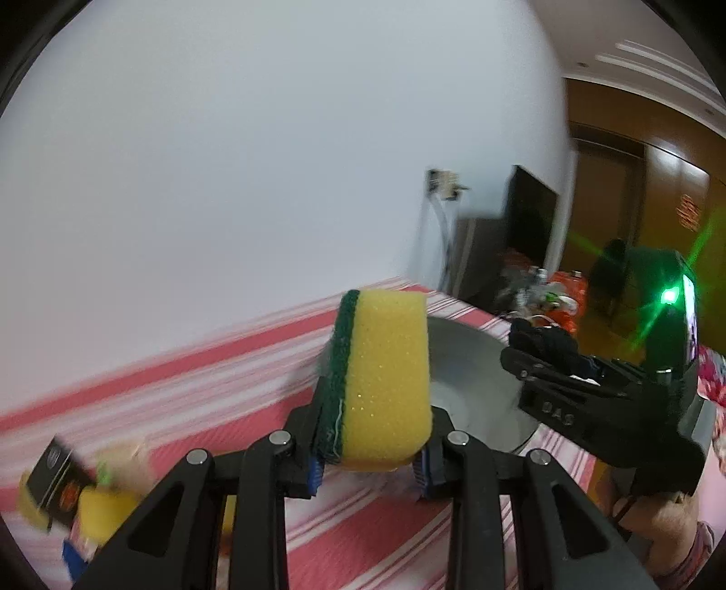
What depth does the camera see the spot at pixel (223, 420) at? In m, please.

Approximately 0.282 m

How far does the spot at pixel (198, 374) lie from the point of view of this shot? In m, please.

Approximately 0.346 m

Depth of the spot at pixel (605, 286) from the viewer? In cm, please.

Approximately 253.4 cm

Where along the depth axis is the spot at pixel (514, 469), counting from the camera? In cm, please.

Approximately 6.6 cm

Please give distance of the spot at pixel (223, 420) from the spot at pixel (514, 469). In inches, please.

Approximately 12.4 in

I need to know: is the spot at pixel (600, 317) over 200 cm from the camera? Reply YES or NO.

YES

